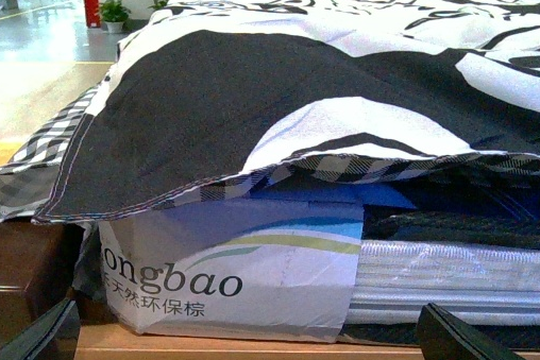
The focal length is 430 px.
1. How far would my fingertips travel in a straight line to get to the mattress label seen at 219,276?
I'd put it at 8.9 cm.
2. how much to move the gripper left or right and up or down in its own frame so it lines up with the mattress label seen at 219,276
Move the gripper 0.4 cm left and 4.4 cm down.
